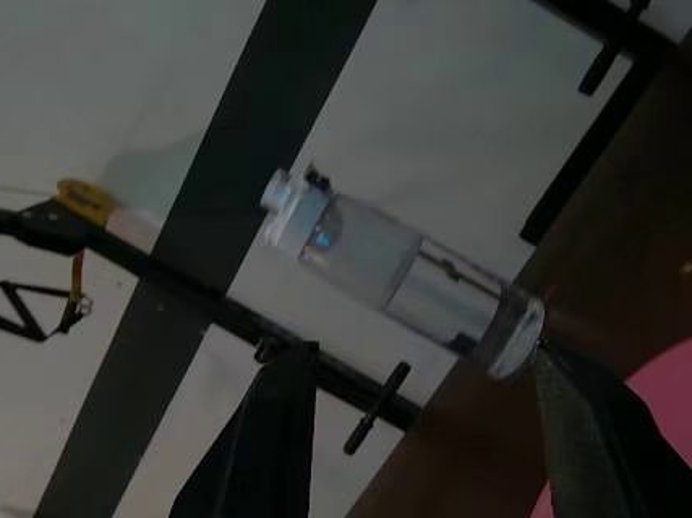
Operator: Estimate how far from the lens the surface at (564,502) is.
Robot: Somewhere near 3.5 inches.
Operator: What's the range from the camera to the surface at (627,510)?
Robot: About 2.7 inches from the camera.
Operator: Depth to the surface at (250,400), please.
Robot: That's 3.4 inches.
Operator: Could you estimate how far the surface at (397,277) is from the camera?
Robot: Looks like 20.7 inches.
